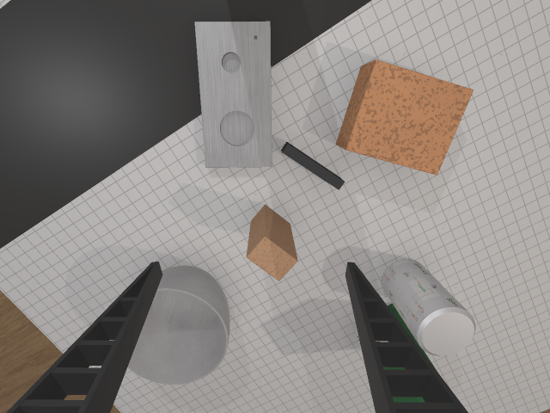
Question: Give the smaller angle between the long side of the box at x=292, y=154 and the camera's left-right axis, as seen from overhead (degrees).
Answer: 33

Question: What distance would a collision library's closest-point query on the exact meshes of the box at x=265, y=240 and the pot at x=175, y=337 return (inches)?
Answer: 3

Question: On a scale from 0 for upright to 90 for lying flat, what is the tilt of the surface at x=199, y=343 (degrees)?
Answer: 16

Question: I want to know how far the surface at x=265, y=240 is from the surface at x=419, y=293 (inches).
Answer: 8

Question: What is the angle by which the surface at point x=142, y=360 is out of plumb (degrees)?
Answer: 3

